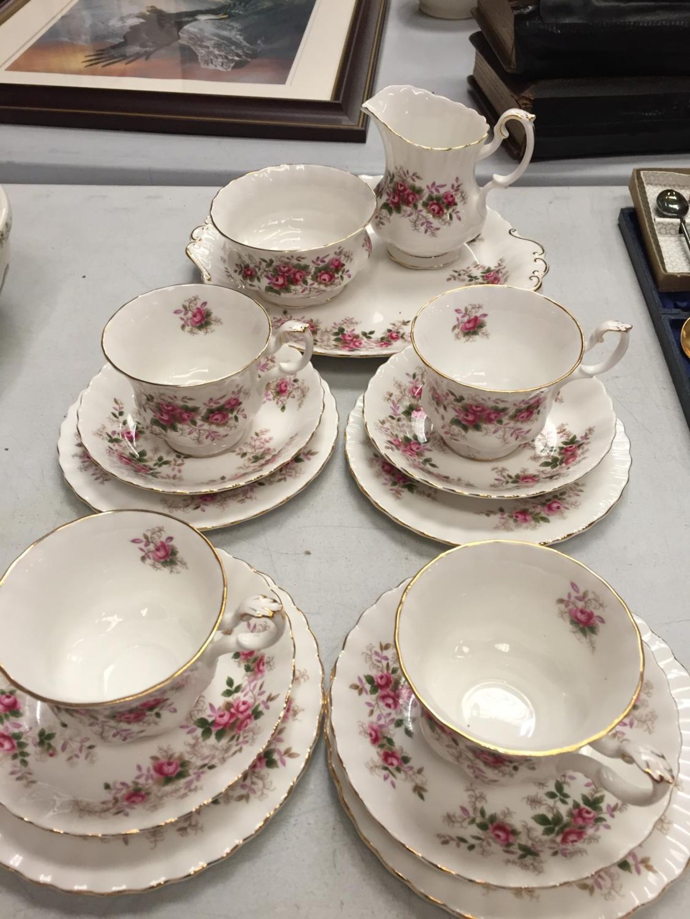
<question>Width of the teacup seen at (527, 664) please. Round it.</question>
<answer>0.09 m.</answer>
